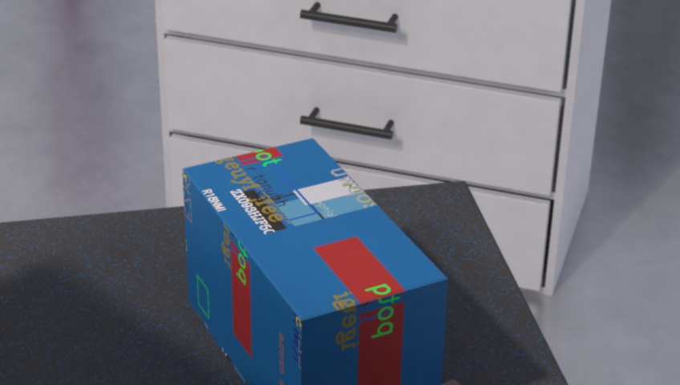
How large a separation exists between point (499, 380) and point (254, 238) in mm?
135

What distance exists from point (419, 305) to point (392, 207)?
0.633ft

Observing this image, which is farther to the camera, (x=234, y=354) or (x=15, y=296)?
(x=15, y=296)

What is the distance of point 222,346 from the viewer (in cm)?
69.0

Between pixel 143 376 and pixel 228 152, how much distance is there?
123.3cm

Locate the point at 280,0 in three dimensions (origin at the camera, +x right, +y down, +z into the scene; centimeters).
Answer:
(-7.1, -22.9, 176.3)

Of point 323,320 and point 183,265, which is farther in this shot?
point 183,265

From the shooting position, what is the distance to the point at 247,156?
0.692 meters

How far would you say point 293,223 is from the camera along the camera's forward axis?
2.114ft

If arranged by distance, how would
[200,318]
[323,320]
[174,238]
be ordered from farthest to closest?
[174,238]
[200,318]
[323,320]

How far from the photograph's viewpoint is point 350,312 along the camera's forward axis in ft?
1.956

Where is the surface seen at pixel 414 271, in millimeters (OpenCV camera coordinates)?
(31, 33, 615)

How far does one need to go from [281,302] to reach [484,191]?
4.043 ft

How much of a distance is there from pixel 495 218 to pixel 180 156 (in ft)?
1.377

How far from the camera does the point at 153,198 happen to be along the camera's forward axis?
2.052 m

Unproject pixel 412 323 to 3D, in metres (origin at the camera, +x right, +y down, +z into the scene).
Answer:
(0.030, 0.055, 0.615)

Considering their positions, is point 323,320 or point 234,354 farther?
point 234,354

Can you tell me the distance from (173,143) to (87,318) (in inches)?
47.96

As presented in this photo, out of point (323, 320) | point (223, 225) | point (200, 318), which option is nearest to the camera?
point (323, 320)

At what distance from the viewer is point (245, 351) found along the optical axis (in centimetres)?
66.0

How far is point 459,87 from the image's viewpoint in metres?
1.748

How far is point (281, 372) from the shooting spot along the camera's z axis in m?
0.622

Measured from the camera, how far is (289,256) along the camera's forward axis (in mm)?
623
